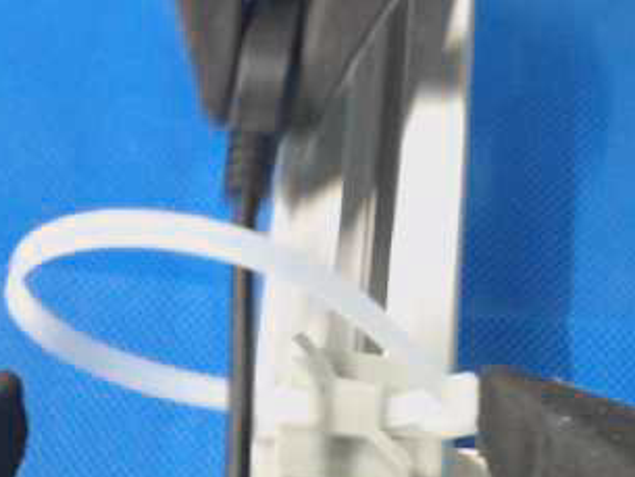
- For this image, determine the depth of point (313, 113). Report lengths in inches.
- 8.1in.
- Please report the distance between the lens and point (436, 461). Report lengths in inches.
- 7.5in.
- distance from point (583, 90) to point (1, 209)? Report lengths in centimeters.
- 11.1cm.
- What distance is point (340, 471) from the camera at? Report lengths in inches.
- 7.4in.
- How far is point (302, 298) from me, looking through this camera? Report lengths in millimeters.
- 205mm.
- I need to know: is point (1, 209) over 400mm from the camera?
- No.
